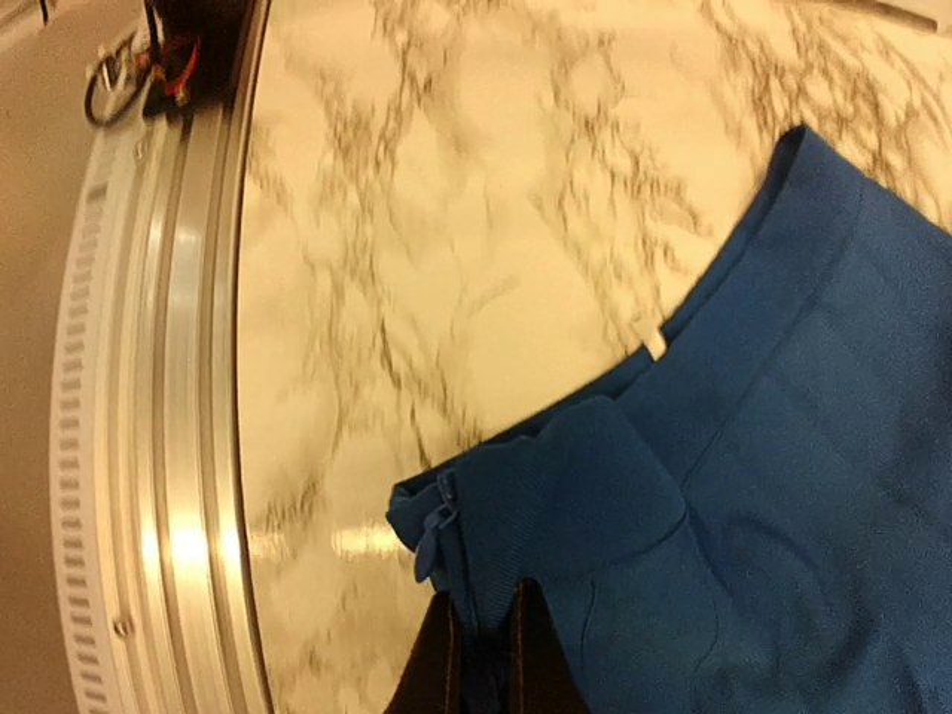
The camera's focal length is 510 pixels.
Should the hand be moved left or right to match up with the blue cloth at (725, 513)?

right

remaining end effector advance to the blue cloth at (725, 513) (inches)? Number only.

3.0

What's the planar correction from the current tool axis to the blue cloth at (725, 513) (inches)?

right 4.2, down 2.1

